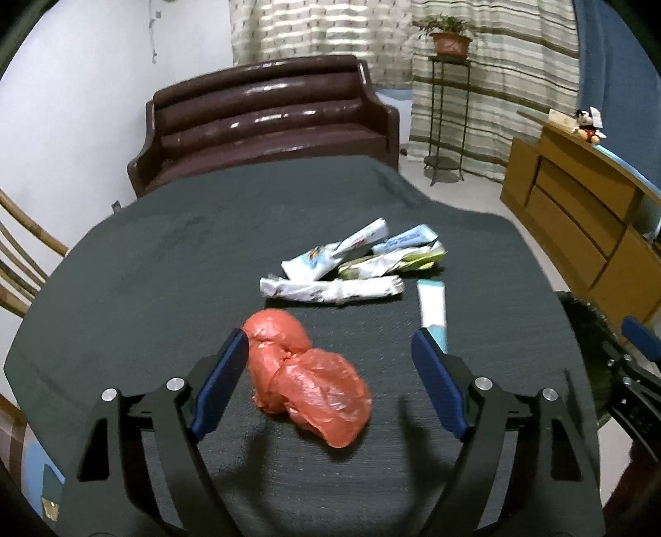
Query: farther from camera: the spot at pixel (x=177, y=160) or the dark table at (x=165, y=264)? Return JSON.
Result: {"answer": "spot at pixel (x=177, y=160)"}
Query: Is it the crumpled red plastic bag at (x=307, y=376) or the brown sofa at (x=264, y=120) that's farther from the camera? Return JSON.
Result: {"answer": "brown sofa"}
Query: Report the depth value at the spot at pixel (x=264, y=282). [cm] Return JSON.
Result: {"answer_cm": 19.1}
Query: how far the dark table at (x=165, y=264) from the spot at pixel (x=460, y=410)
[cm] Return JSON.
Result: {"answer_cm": 30.7}
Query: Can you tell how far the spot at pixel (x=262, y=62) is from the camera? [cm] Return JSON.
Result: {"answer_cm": 147.9}
